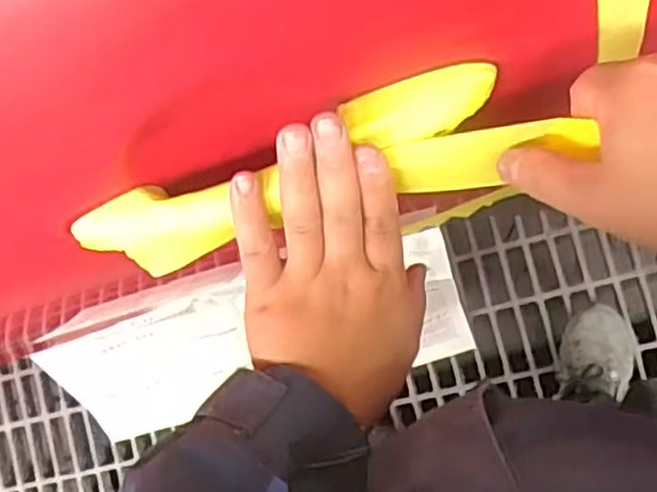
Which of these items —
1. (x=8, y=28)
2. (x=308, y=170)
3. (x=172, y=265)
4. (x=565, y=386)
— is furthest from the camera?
(x=565, y=386)

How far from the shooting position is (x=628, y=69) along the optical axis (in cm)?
28.3

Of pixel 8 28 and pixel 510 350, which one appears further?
pixel 510 350

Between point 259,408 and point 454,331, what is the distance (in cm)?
87.1

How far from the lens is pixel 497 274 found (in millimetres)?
1187

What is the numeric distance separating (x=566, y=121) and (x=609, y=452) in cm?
15.1

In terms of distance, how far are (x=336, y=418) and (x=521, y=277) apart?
0.89 m

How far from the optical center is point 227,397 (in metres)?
0.35

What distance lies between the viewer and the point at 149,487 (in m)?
0.31

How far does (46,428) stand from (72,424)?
0.05 m

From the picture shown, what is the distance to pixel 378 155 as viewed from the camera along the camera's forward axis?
33.8cm

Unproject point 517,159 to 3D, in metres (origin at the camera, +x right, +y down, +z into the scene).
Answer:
(0.089, -0.040, 0.331)

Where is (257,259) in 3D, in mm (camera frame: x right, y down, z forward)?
(-36, 7, 361)

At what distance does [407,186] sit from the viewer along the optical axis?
1.187ft

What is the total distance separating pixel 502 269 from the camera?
1.19 m

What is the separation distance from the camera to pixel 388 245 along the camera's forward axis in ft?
1.19

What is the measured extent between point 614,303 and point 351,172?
3.089ft

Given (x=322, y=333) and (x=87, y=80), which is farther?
(x=87, y=80)

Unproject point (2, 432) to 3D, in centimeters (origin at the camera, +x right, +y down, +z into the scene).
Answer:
(-61.2, 35.2, 136.0)

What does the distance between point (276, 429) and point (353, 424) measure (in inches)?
1.60

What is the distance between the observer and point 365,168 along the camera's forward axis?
0.34 metres

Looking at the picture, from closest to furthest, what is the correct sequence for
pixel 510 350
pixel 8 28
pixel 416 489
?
pixel 416 489 → pixel 8 28 → pixel 510 350

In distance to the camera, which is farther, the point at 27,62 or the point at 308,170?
the point at 27,62
